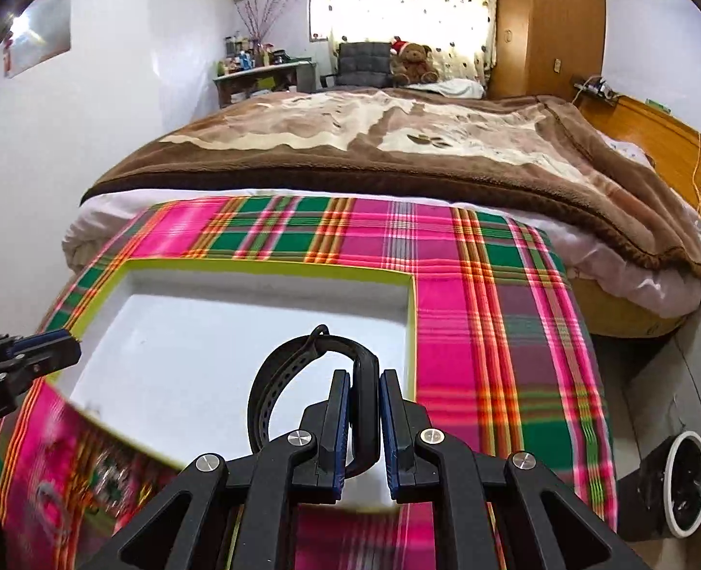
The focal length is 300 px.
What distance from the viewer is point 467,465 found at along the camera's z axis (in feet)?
0.191

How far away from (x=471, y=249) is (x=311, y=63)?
2409 mm

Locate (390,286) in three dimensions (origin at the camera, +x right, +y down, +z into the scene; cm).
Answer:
(2.8, 0.1, 20.8)

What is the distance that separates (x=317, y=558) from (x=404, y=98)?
1.693m

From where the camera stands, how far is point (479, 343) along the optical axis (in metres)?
0.194

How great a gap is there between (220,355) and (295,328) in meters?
0.059

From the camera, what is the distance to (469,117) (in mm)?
1030

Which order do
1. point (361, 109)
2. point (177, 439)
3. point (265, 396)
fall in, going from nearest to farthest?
point (265, 396) → point (177, 439) → point (361, 109)

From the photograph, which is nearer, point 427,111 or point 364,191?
point 364,191

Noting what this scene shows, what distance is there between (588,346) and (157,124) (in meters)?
2.127

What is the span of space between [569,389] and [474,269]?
5.16 inches

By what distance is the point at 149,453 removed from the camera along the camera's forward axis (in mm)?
117

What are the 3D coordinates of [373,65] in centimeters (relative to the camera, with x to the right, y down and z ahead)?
(15.5, -169.2, 184.3)

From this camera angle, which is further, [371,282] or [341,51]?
[341,51]

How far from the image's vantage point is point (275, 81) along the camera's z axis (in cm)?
197.1

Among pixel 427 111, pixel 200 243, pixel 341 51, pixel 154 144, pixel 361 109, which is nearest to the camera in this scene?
pixel 200 243

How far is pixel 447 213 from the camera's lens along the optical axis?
316 millimetres

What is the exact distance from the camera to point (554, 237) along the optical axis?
0.398m

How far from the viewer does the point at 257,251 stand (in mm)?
284

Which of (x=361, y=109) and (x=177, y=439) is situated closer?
(x=177, y=439)

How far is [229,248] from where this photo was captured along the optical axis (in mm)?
290

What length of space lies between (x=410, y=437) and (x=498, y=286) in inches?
7.86

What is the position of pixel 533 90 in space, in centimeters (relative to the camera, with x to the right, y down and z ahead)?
(104.7, -117.3, 122.9)
